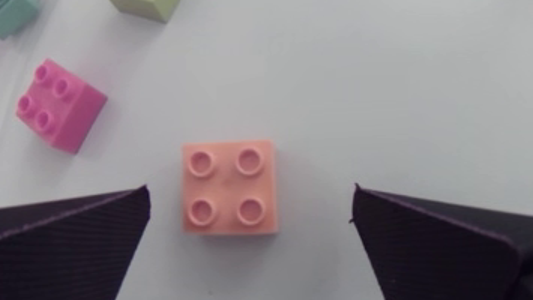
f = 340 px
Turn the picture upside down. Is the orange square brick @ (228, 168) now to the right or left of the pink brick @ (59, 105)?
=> left
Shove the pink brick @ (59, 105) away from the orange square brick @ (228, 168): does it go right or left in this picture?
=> left
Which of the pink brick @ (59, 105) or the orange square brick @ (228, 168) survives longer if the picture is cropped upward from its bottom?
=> the pink brick
